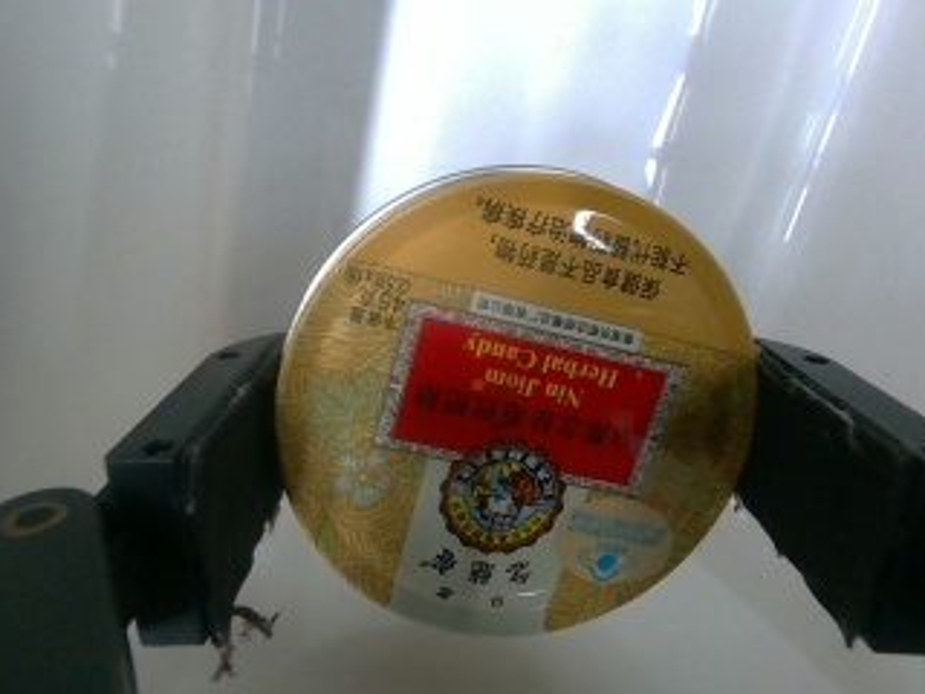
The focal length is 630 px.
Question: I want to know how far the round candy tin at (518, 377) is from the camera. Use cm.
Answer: Roughly 7.9 centimetres.

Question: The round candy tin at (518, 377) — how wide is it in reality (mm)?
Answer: Best guess: 62 millimetres.

